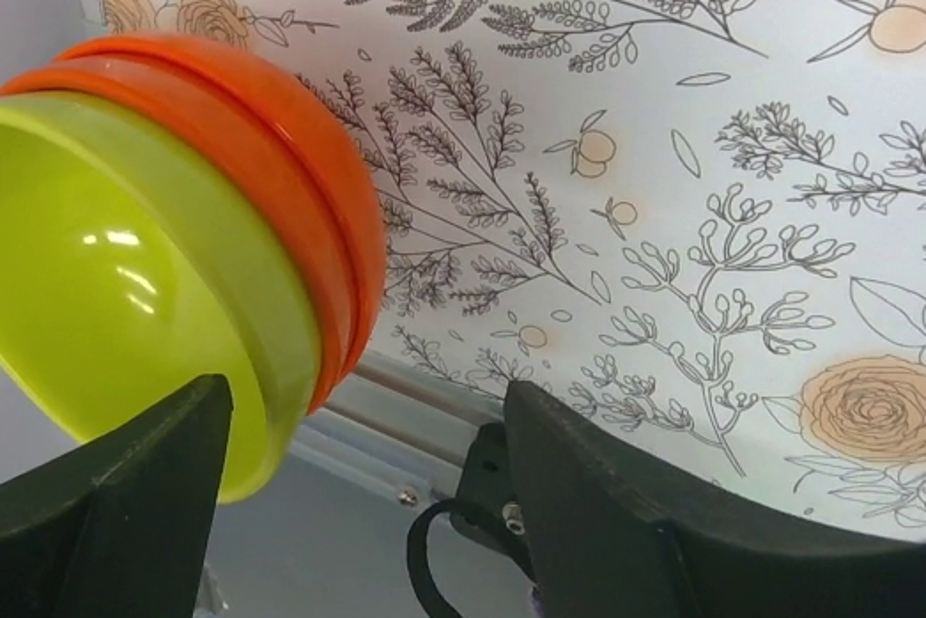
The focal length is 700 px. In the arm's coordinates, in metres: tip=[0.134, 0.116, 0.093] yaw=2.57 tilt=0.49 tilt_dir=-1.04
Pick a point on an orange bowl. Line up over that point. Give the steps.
Orange bowl: pixel (186, 107)
Going straight down, the gripper lands at: (488, 216)
Gap right in the picture ≈ -0.047 m
Gap up in the picture ≈ 0.051 m
Picture right, in the arm's axes = (cos(yaw), sin(yaw)) = (cos(2.57), sin(2.57)) = (-0.841, 0.541)
Picture up, in the arm's axes = (-sin(yaw), cos(yaw)) = (-0.541, -0.841)
Move = gap right × picture right + gap up × picture up = -0.047 × (-0.841, 0.541) + 0.051 × (-0.541, -0.841) = (0.012, -0.068) m
New position = tip + move = (0.134, 0.116) + (0.012, -0.068) = (0.146, 0.048) m
Distance to move = √(0.012² + (-0.068)²) = 0.069 m
Already lined up (within 0.02 m)? 0.069 ≥ 0.02, so no
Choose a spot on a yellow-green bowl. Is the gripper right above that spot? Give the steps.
Yellow-green bowl: pixel (108, 266)
Going straight down, the gripper lands at: (488, 216)
Gap right in the picture ≈ -0.098 m
Gap up in the picture ≈ -0.012 m
Picture right, in the arm's axes = (cos(yaw), sin(yaw)) = (cos(2.57), sin(2.57)) = (-0.841, 0.541)
Picture up, in the arm's axes = (-sin(yaw), cos(yaw)) = (-0.541, -0.841)
Move = gap right × picture right + gap up × picture up = -0.098 × (-0.841, 0.541) + (-0.012) × (-0.541, -0.841) = (0.089, -0.043) m
New position = tip + move = (0.134, 0.116) + (0.089, -0.043) = (0.223, 0.073) m
Distance to move = √(0.089² + (-0.043)²) = 0.099 m
Lined up (within 0.02 m)? 0.099 ≥ 0.02, so no
